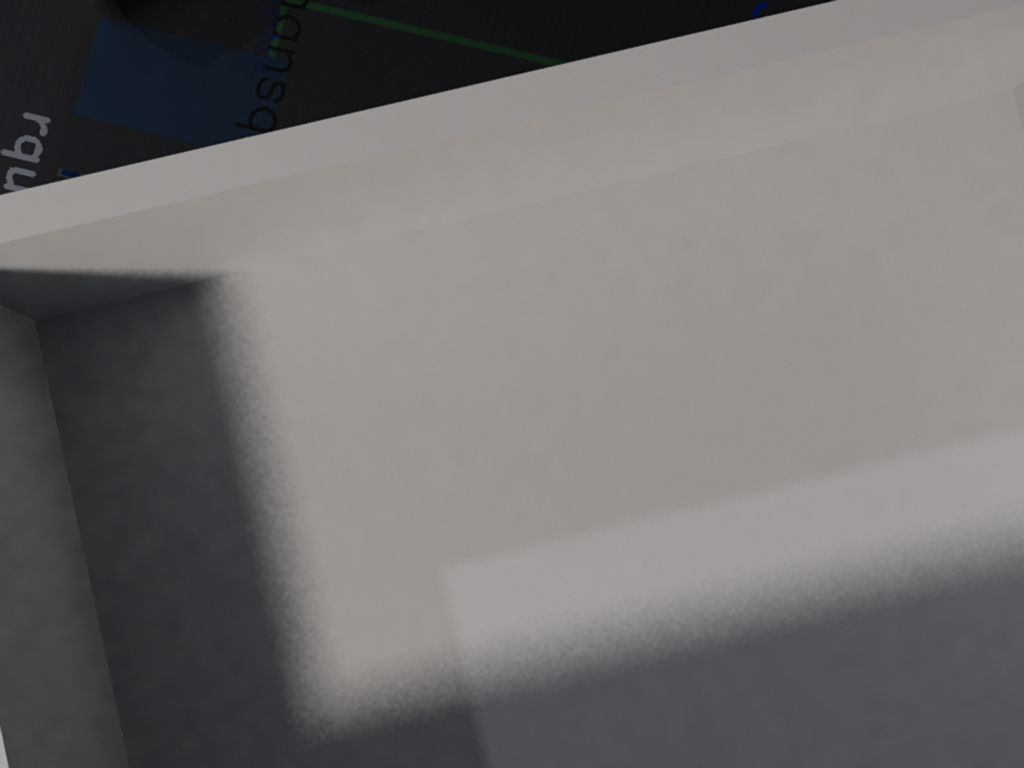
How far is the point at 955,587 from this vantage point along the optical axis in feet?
1.003

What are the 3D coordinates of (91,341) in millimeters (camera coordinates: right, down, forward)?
(-86, -9, 310)

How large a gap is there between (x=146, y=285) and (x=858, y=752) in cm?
17.1

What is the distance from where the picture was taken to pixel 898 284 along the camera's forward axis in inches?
12.25

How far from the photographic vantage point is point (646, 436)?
308 millimetres

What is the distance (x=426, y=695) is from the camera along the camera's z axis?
30.3cm

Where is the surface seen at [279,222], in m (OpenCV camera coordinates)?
(-0.043, -0.030, 0.276)

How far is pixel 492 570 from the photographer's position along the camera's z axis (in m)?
0.306

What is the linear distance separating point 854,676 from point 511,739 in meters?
0.070

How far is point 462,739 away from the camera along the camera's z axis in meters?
0.303

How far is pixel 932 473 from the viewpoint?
308 mm

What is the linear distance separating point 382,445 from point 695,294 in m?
0.071

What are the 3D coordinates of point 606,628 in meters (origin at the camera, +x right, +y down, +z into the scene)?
(0.019, 0.049, 0.305)

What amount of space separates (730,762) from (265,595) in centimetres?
9.9

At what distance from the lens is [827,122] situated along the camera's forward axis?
11.93 inches

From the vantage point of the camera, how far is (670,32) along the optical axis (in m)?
0.319

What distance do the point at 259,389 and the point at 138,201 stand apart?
0.072 m

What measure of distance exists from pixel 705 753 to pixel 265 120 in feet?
0.521
